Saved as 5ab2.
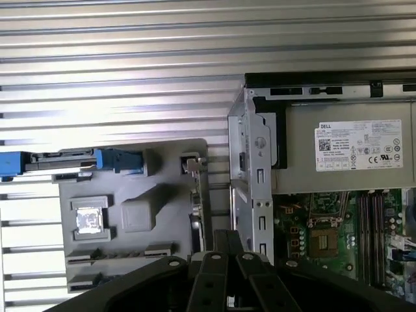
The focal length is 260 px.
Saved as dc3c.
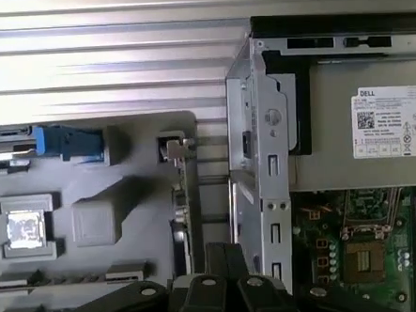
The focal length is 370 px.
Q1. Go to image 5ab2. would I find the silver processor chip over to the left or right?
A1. left

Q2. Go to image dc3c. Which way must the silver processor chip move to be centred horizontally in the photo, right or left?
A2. right

